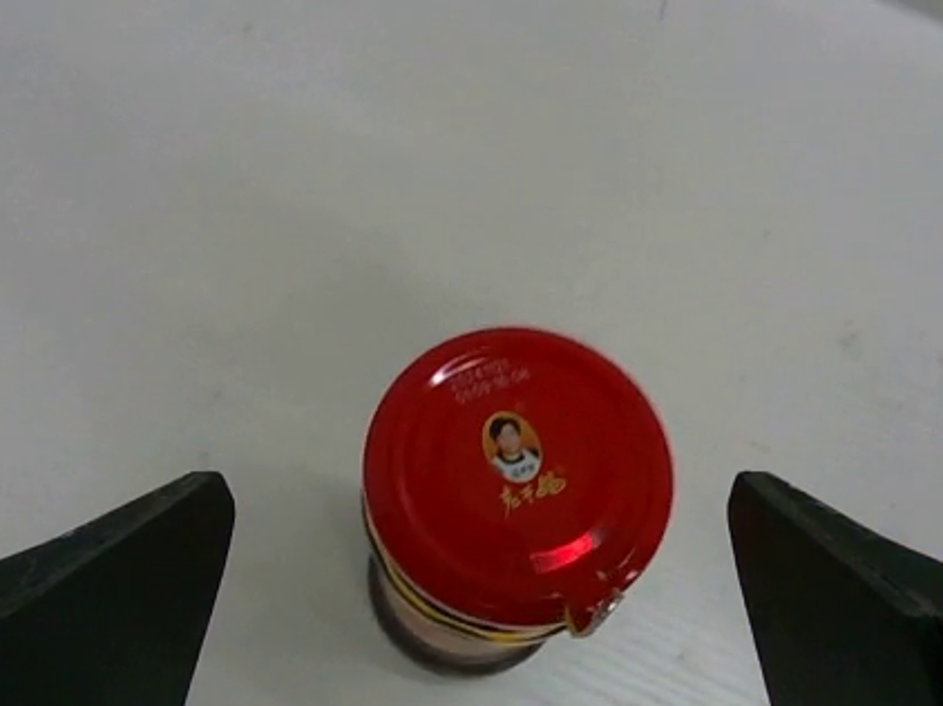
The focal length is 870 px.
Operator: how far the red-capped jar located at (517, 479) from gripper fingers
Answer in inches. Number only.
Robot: 1.2
